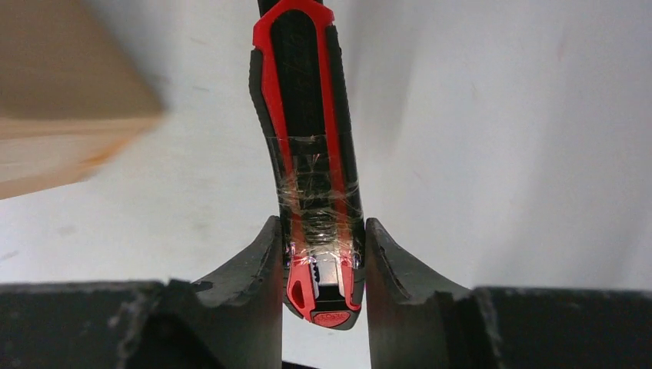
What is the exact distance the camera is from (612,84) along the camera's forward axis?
199mm

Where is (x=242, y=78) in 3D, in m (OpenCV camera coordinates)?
(-0.060, -0.074, 0.229)

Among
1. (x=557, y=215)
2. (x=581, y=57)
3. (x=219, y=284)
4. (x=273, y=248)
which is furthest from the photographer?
(x=557, y=215)

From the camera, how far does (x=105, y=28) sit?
0.765ft

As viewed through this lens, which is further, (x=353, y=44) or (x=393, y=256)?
(x=353, y=44)

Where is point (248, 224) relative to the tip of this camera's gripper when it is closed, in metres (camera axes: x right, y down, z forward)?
(-0.061, 0.013, 0.104)

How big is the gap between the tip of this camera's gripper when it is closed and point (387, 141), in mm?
98

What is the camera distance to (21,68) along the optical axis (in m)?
0.147

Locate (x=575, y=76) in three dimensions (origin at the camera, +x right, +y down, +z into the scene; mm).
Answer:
(151, -67, 201)

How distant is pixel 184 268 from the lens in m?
0.270

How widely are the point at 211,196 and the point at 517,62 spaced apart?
22.8cm

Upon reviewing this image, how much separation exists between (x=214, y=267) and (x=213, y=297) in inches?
8.55

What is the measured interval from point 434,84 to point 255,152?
0.427 feet

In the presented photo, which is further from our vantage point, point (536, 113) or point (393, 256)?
point (536, 113)

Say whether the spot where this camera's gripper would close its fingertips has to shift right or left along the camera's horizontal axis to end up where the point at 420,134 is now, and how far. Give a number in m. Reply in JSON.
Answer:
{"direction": "right", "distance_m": 0.062}

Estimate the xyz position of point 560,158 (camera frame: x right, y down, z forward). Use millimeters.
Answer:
(151, -17, 213)

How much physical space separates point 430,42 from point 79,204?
0.296 m

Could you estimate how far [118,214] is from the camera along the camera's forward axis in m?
0.267

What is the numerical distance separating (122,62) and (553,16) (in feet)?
0.915

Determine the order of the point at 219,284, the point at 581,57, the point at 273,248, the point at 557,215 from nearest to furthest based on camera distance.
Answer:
the point at 219,284 → the point at 273,248 → the point at 581,57 → the point at 557,215

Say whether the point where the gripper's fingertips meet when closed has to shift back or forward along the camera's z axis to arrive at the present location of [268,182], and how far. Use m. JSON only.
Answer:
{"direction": "forward", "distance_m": 0.094}

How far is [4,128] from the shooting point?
137 mm

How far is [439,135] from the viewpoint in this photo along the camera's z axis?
22.0 centimetres

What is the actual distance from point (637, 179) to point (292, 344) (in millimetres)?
272

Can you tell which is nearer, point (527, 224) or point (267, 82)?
point (267, 82)

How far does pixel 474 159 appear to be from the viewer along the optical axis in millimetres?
220

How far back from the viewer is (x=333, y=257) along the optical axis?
13.4 centimetres
